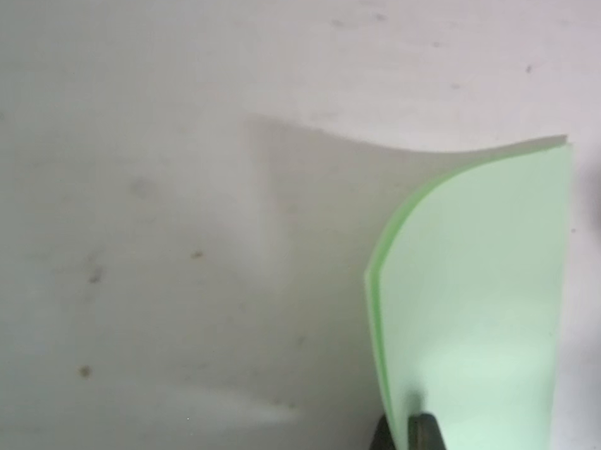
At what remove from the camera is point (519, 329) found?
0.298 ft

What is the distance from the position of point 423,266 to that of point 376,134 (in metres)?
0.027

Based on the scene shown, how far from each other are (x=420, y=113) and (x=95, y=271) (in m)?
0.053

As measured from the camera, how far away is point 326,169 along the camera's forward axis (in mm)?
70

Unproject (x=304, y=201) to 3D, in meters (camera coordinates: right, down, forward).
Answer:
(0.001, -0.004, 0.072)

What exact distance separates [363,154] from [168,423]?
0.185 feet

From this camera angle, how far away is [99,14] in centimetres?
5.8

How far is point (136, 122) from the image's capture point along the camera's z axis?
0.064 metres

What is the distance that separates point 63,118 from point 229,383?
0.160 feet

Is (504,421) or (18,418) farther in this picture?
(504,421)

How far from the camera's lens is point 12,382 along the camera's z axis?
0.077 meters

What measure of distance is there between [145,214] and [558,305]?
8.7 cm

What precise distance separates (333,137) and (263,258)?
0.074 feet

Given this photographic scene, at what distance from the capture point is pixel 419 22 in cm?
6.1

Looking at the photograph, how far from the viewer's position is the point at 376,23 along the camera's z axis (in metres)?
0.061

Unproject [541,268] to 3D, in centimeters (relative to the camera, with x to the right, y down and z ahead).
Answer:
(5.3, 0.9, 8.5)

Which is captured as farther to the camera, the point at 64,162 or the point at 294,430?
the point at 294,430

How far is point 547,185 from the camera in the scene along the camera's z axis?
0.248ft

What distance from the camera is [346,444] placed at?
9.7cm

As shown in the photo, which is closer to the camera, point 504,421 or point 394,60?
point 394,60

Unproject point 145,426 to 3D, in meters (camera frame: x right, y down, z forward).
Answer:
(-0.025, 0.032, 0.085)
